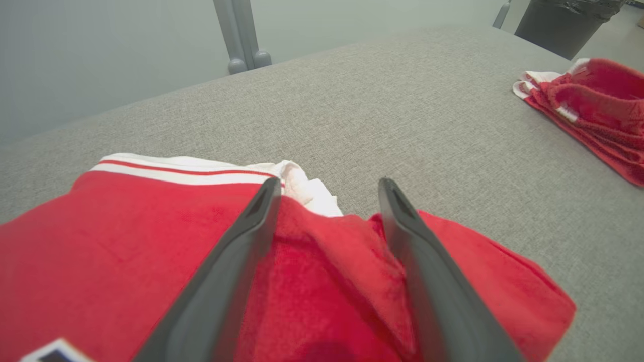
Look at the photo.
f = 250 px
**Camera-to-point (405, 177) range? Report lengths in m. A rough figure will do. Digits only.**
0.19

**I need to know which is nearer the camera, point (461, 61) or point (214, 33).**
point (461, 61)

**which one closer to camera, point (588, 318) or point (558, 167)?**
point (588, 318)

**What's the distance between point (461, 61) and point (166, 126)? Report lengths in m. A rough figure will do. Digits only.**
0.36

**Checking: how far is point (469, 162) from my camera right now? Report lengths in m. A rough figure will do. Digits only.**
0.20

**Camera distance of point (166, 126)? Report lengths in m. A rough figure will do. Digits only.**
0.23

